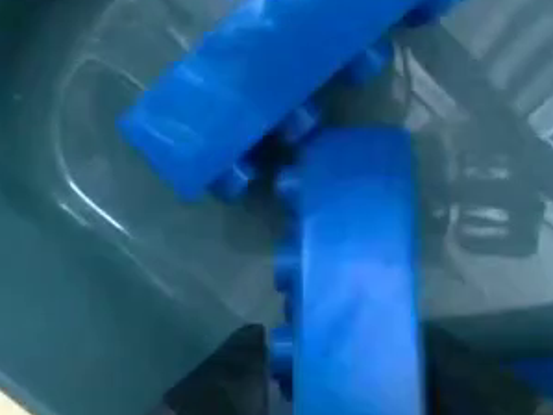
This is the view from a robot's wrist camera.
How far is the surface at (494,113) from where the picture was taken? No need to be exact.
13 centimeters from the camera.

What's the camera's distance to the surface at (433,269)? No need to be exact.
Somewhere near 14 centimeters.

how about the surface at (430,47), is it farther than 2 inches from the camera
Yes.

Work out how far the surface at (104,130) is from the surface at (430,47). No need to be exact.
Around 7 centimeters, point to point.

